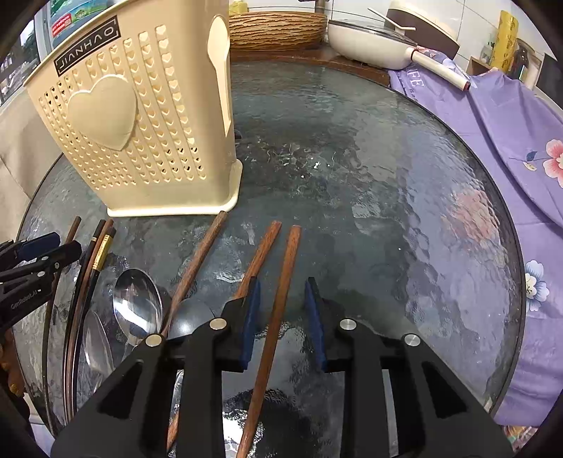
Q: Please tell me the depth of the spot at pixel x=252, y=317 as seen from the camera.
[a] 398 mm
[b] 91 mm
[c] 43 mm
[d] 190 mm
A: b
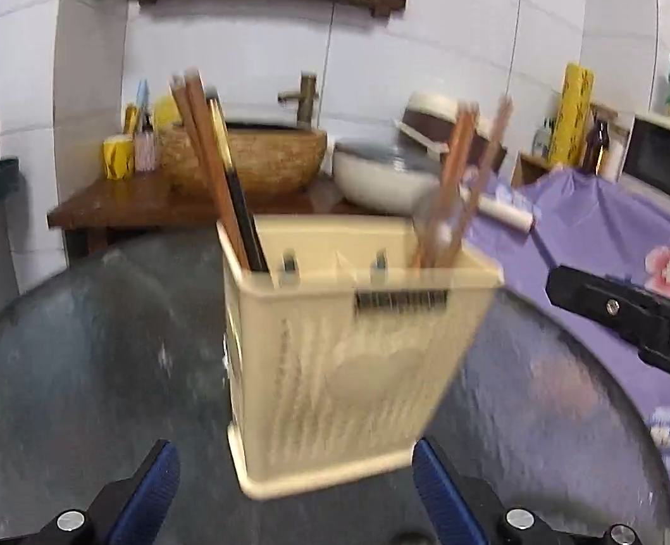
Q: Please tell me the depth of the spot at pixel x=598, y=353 as seen from the camera.
[a] 2124 mm
[b] 937 mm
[c] 1411 mm
[d] 622 mm
A: d
